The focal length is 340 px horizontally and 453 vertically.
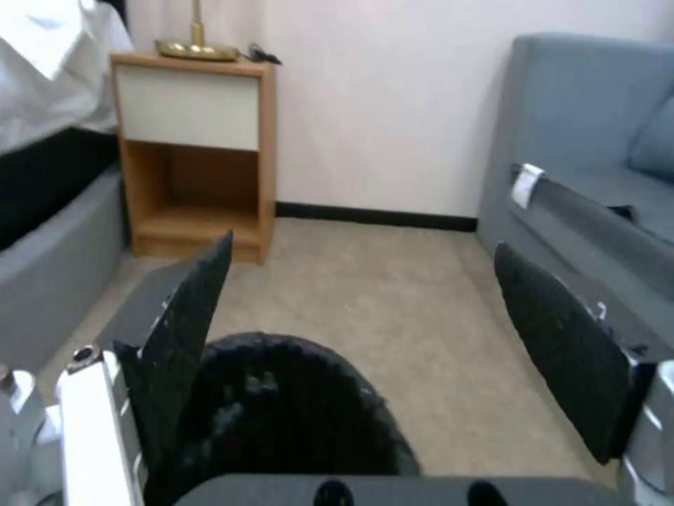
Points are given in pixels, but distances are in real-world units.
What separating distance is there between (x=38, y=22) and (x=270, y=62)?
63.0 centimetres

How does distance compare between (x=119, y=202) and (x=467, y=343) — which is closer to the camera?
(x=467, y=343)

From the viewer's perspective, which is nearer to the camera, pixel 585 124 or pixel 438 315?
pixel 438 315

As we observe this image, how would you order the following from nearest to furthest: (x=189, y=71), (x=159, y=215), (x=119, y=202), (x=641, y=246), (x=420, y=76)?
(x=641, y=246)
(x=189, y=71)
(x=119, y=202)
(x=159, y=215)
(x=420, y=76)

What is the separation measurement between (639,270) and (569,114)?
0.631 m

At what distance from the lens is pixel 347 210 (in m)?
1.372

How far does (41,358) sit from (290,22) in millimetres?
993

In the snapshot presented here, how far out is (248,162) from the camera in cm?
125.7

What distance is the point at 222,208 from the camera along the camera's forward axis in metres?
1.188

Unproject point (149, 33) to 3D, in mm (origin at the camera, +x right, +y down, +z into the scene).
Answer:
(-629, -551, 1148)

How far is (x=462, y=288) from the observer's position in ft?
3.580

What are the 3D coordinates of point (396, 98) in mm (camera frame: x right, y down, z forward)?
(218, -420, 1253)

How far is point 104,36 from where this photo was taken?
38.06 inches

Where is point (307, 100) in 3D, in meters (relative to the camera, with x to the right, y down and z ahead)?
(-0.104, -0.410, 1.247)

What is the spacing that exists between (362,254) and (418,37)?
0.598 meters

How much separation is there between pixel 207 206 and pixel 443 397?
88.4cm

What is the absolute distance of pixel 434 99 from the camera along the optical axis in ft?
4.127

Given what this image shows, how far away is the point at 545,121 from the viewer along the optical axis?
1.139 meters

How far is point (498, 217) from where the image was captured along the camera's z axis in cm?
119.8

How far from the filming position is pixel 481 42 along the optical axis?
3.942ft

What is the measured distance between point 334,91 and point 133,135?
65.8 centimetres

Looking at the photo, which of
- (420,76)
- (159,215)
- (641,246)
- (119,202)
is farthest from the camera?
(420,76)

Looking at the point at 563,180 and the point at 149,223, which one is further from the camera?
the point at 149,223
